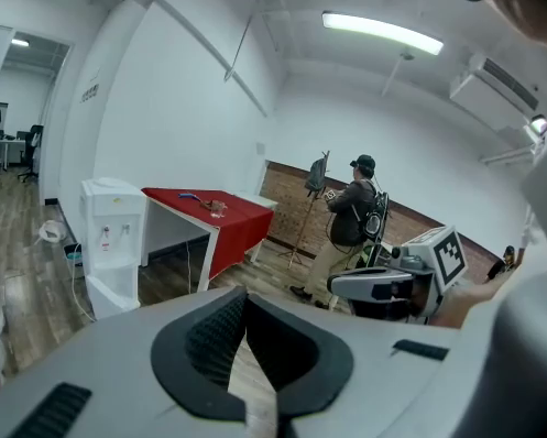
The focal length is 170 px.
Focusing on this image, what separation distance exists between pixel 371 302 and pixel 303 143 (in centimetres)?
291.2

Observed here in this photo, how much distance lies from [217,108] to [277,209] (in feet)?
6.508

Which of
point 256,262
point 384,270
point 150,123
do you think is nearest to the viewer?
point 384,270

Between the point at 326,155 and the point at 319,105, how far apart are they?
1036mm

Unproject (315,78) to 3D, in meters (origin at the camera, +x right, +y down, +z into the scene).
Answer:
(0.855, -2.522, 2.509)

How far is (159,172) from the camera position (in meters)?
1.136

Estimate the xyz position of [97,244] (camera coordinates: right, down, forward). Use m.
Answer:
(-0.825, 0.132, 0.524)

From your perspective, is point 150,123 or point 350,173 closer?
point 150,123

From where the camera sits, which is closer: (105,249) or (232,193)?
(105,249)

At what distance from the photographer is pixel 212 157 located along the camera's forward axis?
5.653ft

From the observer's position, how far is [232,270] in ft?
6.001

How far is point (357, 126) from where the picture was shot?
2495 mm

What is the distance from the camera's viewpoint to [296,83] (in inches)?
101.84

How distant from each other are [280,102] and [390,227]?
9.503ft

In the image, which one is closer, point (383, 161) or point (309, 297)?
point (309, 297)

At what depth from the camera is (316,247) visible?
3.002m

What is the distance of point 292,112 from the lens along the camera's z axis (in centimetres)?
268.4

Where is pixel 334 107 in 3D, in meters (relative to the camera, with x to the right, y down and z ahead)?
(1.095, -1.887, 2.527)

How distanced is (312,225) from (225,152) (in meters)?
1.904

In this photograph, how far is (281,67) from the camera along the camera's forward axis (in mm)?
2286

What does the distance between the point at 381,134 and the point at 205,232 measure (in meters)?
3.185

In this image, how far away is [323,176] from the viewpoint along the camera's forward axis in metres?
2.262

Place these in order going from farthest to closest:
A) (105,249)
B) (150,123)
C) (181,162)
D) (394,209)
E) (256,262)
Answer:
(394,209) → (256,262) → (181,162) → (150,123) → (105,249)
